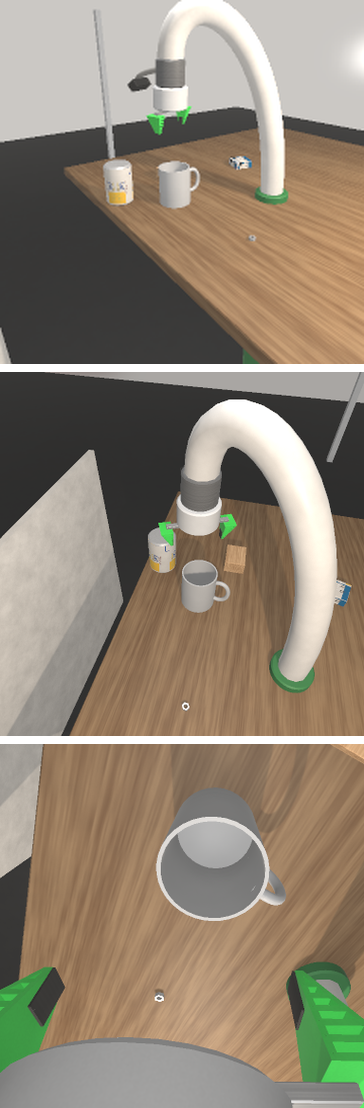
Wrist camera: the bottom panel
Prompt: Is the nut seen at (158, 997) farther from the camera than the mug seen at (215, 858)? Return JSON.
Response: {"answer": true}

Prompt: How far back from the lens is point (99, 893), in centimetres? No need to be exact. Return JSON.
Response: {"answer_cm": 36}

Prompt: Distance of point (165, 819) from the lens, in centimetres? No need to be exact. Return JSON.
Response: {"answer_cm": 29}

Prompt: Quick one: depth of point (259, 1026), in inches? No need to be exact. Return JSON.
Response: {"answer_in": 19}

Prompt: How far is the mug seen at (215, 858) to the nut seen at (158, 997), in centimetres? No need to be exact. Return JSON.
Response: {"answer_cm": 24}

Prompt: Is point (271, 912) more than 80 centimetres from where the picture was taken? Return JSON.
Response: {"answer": false}

